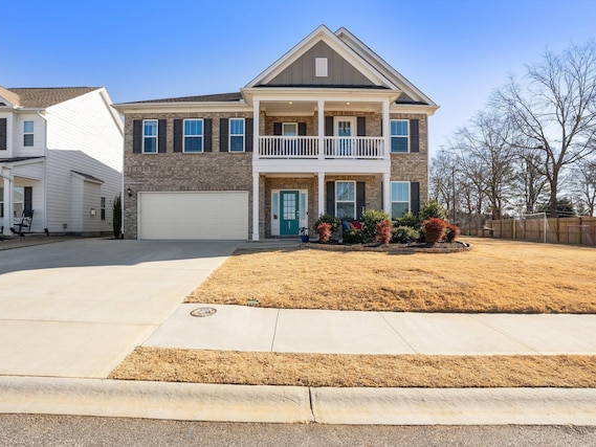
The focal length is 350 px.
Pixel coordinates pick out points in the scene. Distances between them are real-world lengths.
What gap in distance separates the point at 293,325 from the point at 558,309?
4.56 m

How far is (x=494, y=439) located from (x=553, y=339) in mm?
2681

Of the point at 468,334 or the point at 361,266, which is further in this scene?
the point at 361,266

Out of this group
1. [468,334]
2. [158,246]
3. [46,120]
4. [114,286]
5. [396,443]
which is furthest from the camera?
[46,120]

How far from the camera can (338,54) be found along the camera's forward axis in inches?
613

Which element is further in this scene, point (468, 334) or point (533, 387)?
point (468, 334)

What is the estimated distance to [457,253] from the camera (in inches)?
457

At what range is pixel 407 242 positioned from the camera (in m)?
12.7

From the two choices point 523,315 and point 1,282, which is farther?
point 1,282

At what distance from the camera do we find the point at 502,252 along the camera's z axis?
12.4m

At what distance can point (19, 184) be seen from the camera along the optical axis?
1749 centimetres

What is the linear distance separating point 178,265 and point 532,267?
919 centimetres

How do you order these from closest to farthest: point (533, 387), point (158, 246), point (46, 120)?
point (533, 387) → point (158, 246) → point (46, 120)

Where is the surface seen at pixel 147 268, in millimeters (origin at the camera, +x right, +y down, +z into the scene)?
(-3778, 1125, 8597)

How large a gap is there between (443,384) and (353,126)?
14861 mm

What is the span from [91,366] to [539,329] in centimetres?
575

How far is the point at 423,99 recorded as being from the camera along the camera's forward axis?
16882mm

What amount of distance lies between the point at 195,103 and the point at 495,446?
16161 mm

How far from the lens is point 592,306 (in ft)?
19.8

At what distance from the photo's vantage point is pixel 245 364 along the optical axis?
3.54 metres

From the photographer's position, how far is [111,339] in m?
4.18

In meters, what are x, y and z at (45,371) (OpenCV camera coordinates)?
(-2.45, 1.43, 3.32)

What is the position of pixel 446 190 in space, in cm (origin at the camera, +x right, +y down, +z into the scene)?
(1757, -398, 4109)
